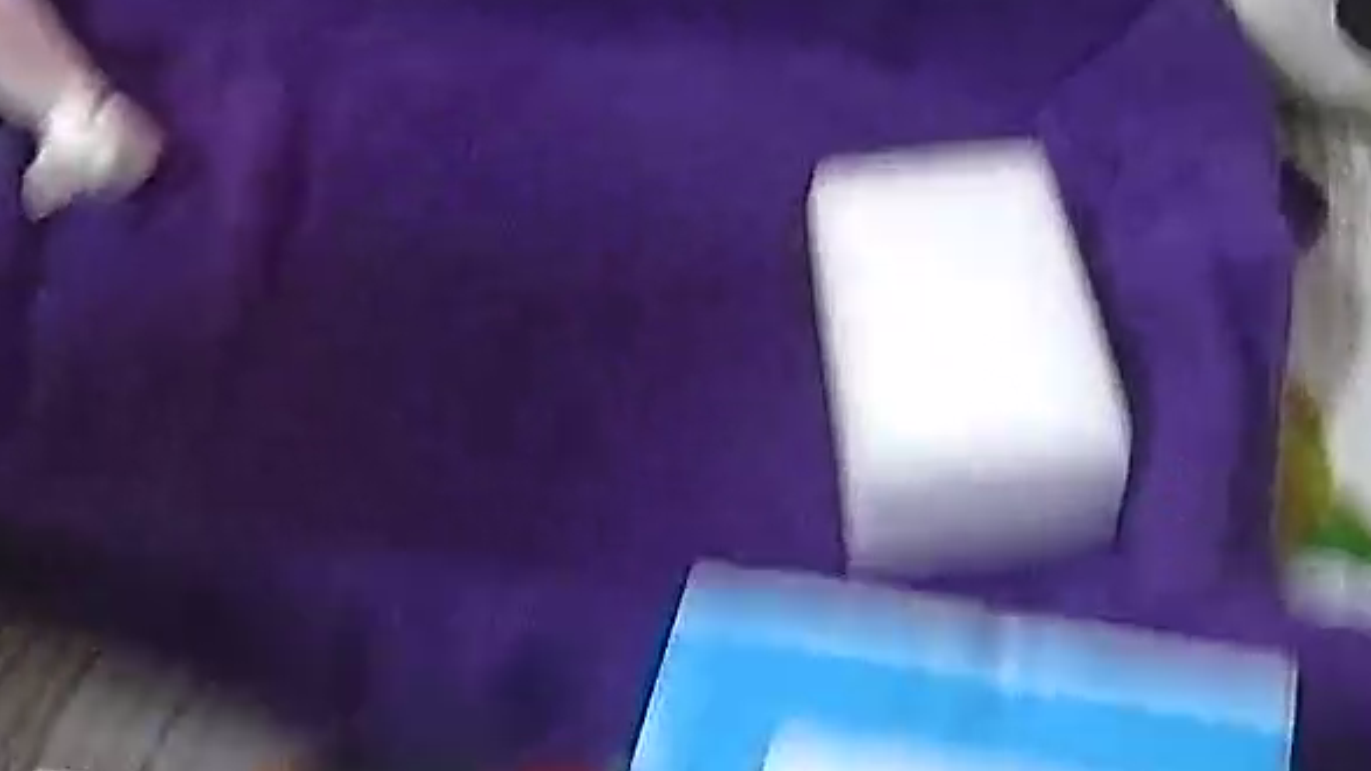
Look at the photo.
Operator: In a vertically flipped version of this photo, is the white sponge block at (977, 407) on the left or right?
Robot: right
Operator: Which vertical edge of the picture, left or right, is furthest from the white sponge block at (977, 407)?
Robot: left
